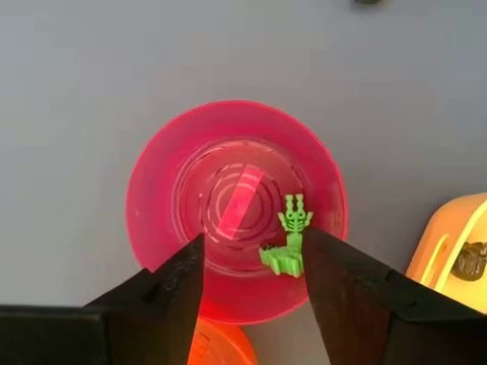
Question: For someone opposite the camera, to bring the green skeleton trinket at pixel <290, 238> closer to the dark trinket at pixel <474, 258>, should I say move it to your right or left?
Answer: left

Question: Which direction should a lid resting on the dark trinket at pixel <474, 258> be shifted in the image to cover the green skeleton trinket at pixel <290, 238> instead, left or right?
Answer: left

